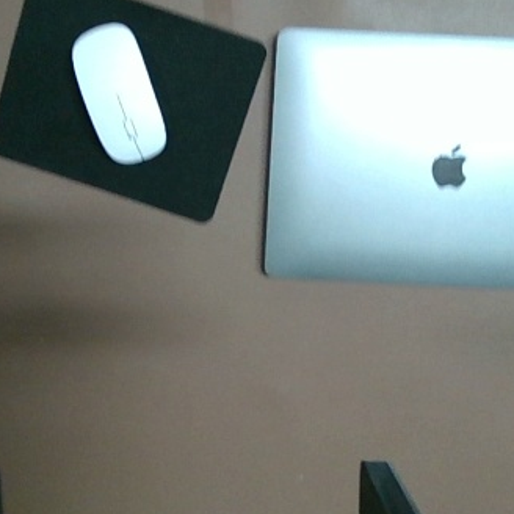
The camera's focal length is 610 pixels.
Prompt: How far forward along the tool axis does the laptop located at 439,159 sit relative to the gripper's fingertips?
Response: 0.360 metres

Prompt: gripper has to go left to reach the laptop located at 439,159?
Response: no

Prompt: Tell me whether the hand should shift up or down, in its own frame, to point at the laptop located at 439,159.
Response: up

